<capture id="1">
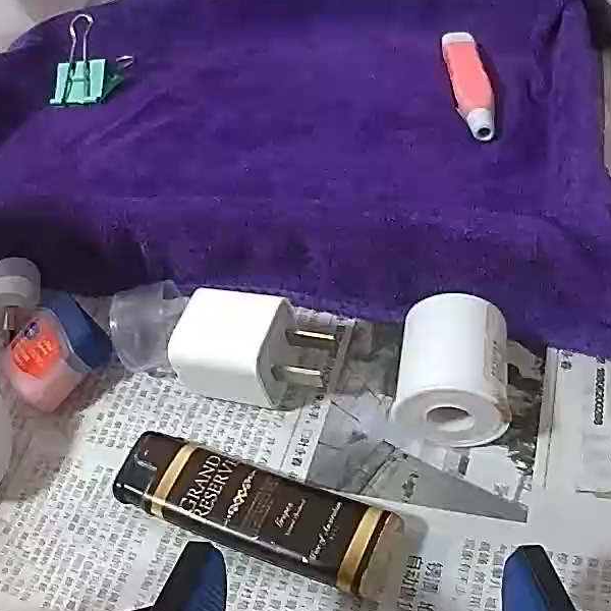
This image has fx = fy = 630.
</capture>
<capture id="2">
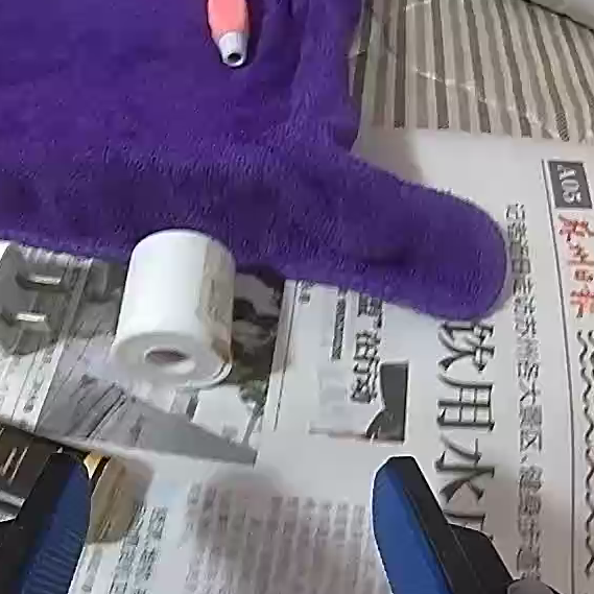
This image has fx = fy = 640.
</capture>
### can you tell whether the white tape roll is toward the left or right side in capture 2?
left

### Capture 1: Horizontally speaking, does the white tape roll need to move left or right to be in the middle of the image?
left

